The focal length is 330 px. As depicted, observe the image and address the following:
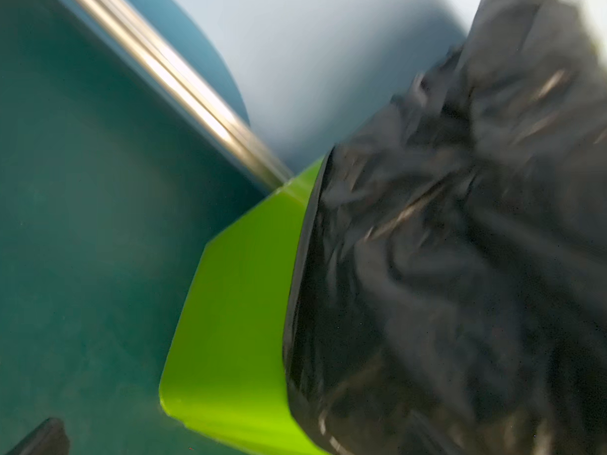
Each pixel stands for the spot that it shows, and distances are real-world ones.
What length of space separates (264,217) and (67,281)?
21.3 centimetres

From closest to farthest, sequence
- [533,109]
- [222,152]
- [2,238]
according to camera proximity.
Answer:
[533,109], [2,238], [222,152]

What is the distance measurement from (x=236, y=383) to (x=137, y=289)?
173mm

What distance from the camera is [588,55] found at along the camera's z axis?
0.180 meters

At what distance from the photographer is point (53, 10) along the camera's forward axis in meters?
0.374

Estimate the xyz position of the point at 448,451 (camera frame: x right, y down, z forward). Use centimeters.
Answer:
(3.2, 4.8, 8.4)

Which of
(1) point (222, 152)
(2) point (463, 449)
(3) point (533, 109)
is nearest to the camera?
(2) point (463, 449)

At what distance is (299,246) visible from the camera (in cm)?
25.2

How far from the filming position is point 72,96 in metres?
0.359

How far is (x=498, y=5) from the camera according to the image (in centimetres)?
21.8

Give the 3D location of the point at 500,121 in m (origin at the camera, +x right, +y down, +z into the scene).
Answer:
(0.088, -0.046, 0.179)

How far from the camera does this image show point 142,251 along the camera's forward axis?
36.9cm

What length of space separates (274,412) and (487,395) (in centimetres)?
13.2

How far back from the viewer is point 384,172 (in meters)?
0.233

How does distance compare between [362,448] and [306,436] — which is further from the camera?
[306,436]

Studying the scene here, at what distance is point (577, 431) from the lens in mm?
128

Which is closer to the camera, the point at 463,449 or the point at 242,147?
the point at 463,449

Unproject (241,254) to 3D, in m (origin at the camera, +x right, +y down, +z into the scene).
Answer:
(-0.068, 0.028, 0.347)

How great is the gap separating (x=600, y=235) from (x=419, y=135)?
0.367 feet

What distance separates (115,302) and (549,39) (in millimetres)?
379

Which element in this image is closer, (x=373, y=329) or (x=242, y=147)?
(x=373, y=329)

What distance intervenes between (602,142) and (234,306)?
253 mm

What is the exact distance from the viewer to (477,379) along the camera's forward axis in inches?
5.79
